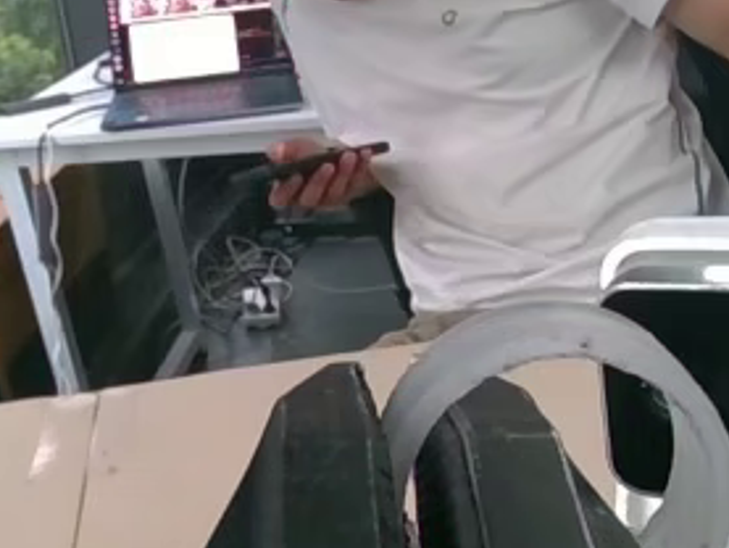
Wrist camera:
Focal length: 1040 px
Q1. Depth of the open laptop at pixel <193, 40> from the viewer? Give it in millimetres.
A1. Around 1640 millimetres

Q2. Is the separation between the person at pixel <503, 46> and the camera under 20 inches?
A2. No

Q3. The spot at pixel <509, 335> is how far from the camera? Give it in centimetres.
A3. Around 9 centimetres

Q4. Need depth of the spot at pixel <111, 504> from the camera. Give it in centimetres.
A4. Around 50 centimetres

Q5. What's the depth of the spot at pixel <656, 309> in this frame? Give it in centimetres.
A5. Around 17 centimetres

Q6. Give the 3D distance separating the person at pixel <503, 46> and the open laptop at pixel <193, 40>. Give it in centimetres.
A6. Around 79 centimetres

